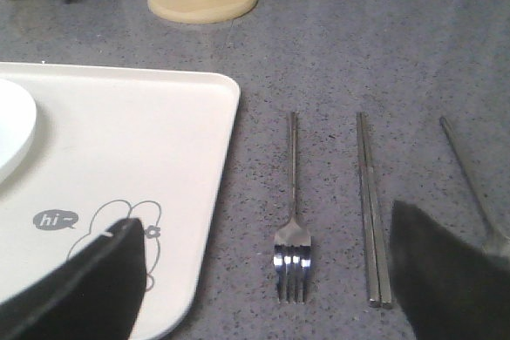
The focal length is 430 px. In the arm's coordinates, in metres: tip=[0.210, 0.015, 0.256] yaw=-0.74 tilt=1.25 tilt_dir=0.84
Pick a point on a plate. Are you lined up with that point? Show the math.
Plate: pixel (10, 105)
Going straight down, the gripper lands: below the picture
Error right in the picture ≈ -0.242 m
Error up in the picture ≈ 0.257 m
Picture right, in the arm's axes = (cos(yaw), sin(yaw)) = (cos(-0.74), sin(-0.74)) = (0.738, -0.674)
Picture up, in the arm's axes = (-sin(yaw), cos(yaw)) = (0.674, 0.738)
Move = error right · picture right + error up · picture up = -0.242 · (0.738, -0.674) + 0.257 · (0.674, 0.738) = (-0.005, 0.353) m
New position = tip + move = (0.210, 0.015) + (-0.005, 0.353) = (0.205, 0.368) m
Length of the move = √((-0.005)² + 0.353²) = 0.353 m
Lined up (within 0.02 m)? 0.353 ≥ 0.02, so no
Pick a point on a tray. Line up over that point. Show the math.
Tray: pixel (130, 142)
Going straight down, the gripper lands: below the picture
Error right in the picture ≈ -0.123 m
Error up in the picture ≈ 0.210 m
Picture right, in the arm's axes = (cos(yaw), sin(yaw)) = (cos(-0.74), sin(-0.74)) = (0.738, -0.674)
Picture up, in the arm's axes = (-sin(yaw), cos(yaw)) = (0.674, 0.738)
Move = error right · picture right + error up · picture up = -0.123 · (0.738, -0.674) + 0.210 · (0.674, 0.738) = (0.051, 0.238) m
New position = tip + move = (0.210, 0.015) + (0.051, 0.238) = (0.261, 0.253) m
Length of the move = √(0.051² + 0.238²) = 0.243 m
Already lined up (within 0.02 m)? 0.243 ≥ 0.02, so no
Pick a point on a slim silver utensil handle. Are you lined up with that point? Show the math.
Slim silver utensil handle: pixel (458, 147)
Going straight down, the gripper lands: below the picture
Error right in the picture ≈ 0.154 m
Error up in the picture ≈ 0.202 m
Picture right, in the arm's axes = (cos(yaw), sin(yaw)) = (cos(-0.74), sin(-0.74)) = (0.738, -0.674)
Picture up, in the arm's axes = (-sin(yaw), cos(yaw)) = (0.674, 0.738)
Move = error right · picture right + error up · picture up = 0.154 · (0.738, -0.674) + 0.202 · (0.674, 0.738) = (0.250, 0.045) m
New position = tip + move = (0.210, 0.015) + (0.250, 0.045) = (0.460, 0.060) m
Length of the move = √(0.250² + 0.045²) = 0.254 m
Lined up (within 0.02 m)? 0.254 ≥ 0.02, so no
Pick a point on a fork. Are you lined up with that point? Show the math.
Fork: pixel (293, 238)
Going straight down, the gripper lands: below the picture
Error right in the picture ≈ 0.011 m
Error up in the picture ≈ 0.112 m
Picture right, in the arm's axes = (cos(yaw), sin(yaw)) = (cos(-0.74), sin(-0.74)) = (0.738, -0.674)
Picture up, in the arm's axes = (-sin(yaw), cos(yaw)) = (0.674, 0.738)
Move = error right · picture right + error up · picture up = 0.011 · (0.738, -0.674) + 0.112 · (0.674, 0.738) = (0.084, 0.075) m
New position = tip + move = (0.210, 0.015) + (0.084, 0.075) = (0.294, 0.090) m
Length of the move = √(0.084² + 0.075²) = 0.113 m
Lined up (within 0.02 m)? 0.113 ≥ 0.02, so no
